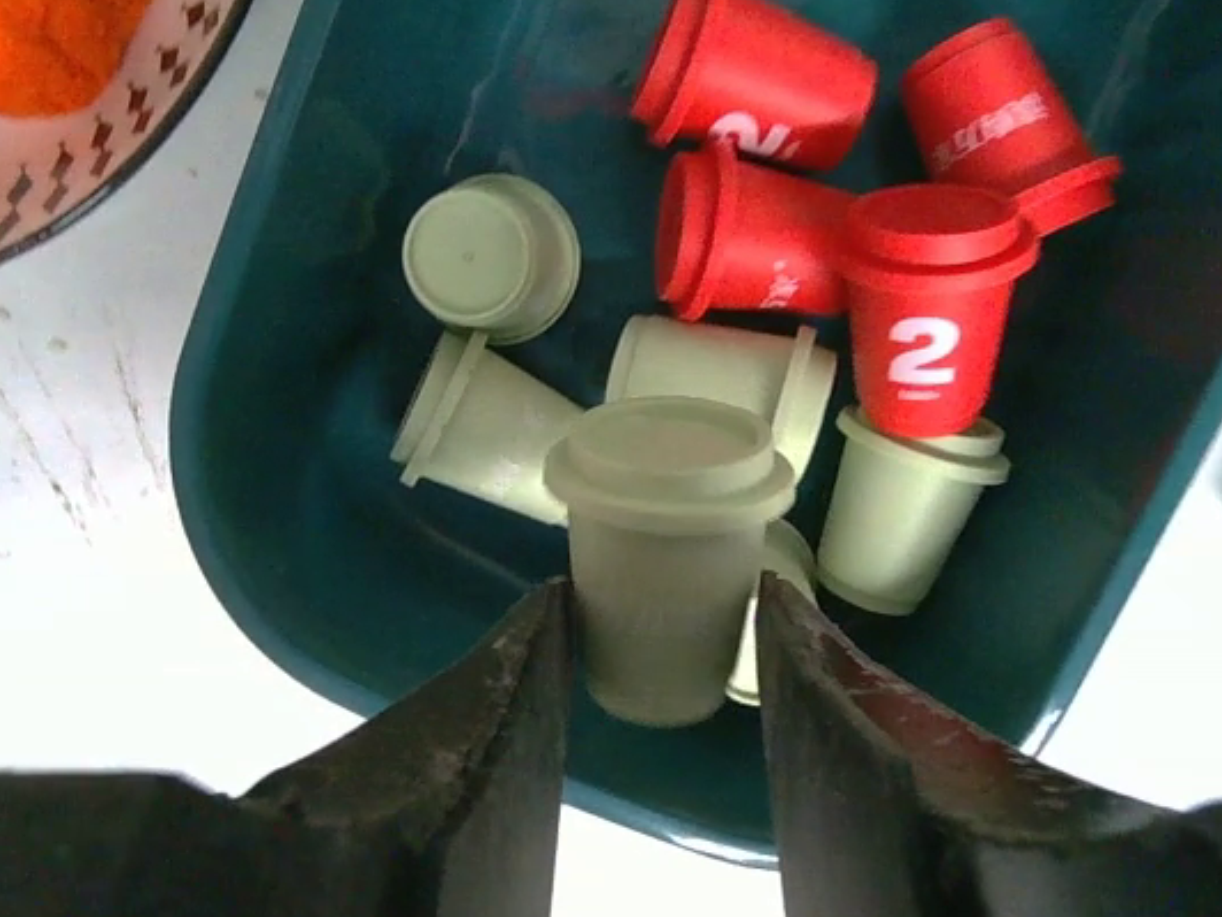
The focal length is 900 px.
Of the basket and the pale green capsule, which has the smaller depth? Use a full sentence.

In this photo, of the basket and the pale green capsule, the one closer to the camera is the pale green capsule.

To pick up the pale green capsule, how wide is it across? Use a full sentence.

Side to side, the width of the pale green capsule is about 1.0 inches.

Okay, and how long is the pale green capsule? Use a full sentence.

The true length of the pale green capsule, not its pixel size, is 1.8 inches.

